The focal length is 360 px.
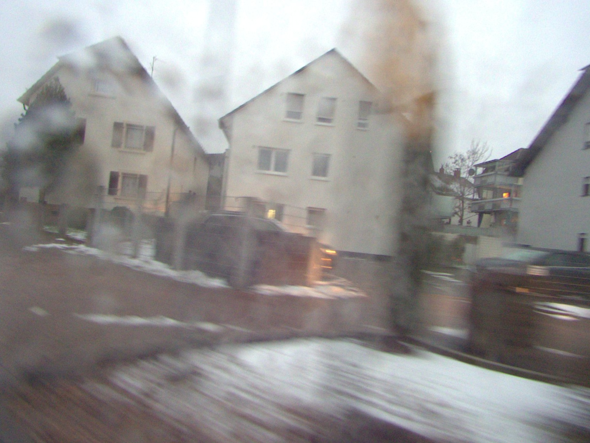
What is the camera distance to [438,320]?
737 cm

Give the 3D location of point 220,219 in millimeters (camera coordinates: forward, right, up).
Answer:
(7690, -1583, 35)

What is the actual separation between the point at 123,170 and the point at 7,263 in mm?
13302

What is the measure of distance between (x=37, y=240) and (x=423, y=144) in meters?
12.3

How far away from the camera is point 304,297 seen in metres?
7.81

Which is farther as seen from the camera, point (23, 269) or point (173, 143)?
point (173, 143)

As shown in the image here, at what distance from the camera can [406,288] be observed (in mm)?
4469

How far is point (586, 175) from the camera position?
19.5 m

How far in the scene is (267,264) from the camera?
25.3ft

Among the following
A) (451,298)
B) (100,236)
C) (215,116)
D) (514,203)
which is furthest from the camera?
(514,203)

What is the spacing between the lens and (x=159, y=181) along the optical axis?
19.8m

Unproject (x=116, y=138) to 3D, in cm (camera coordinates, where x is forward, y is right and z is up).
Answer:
(1969, -977, 435)

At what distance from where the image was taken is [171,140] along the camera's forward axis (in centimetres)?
1997

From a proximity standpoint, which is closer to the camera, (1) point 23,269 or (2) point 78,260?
(1) point 23,269

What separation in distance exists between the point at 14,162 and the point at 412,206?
18.6 meters

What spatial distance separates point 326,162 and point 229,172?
17.5 feet

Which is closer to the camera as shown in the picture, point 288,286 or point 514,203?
point 288,286

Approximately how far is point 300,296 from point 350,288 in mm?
2508

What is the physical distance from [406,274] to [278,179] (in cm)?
1577

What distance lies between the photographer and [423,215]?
177 inches

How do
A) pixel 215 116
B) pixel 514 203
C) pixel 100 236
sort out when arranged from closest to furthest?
pixel 215 116
pixel 100 236
pixel 514 203

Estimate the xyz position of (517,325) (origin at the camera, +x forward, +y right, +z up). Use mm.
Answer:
(4984, 2982, -1351)

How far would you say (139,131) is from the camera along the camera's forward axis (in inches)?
793
